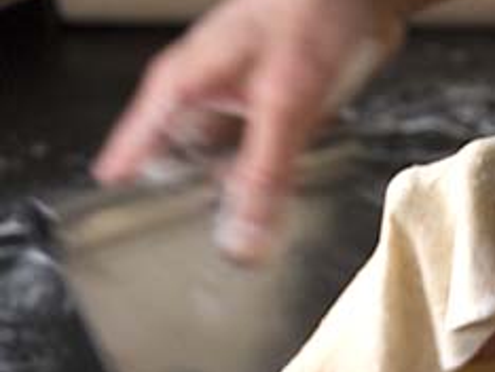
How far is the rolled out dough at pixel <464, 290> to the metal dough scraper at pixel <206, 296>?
Close to 14.8cm.
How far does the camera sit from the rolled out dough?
Close to 96.7cm.
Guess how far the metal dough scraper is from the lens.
108.1cm from the camera.
